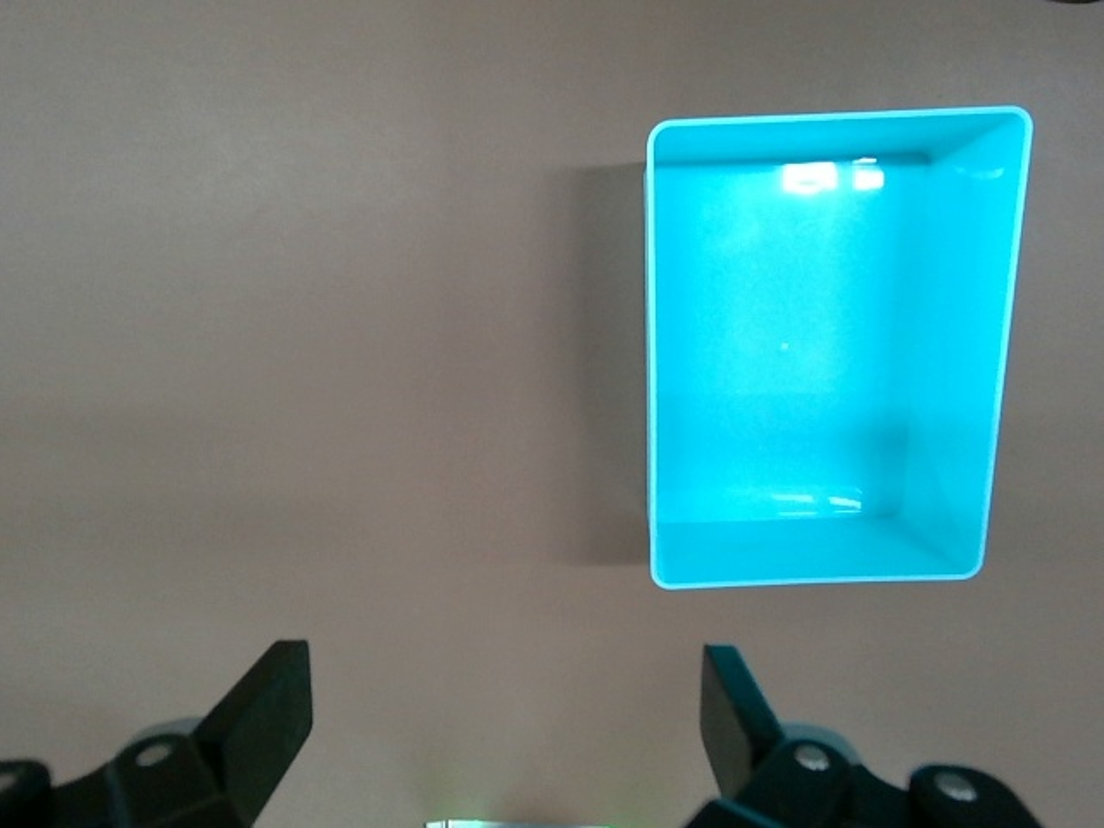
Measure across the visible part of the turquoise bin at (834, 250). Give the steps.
Actual size ≈ 31.8 cm
Edges: (837, 114), (842, 580)
Apparent size = √((842 − 837)² + (580 − 114)²) = 466 px
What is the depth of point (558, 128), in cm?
51.2
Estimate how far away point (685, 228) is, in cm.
52.8
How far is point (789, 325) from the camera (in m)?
0.543
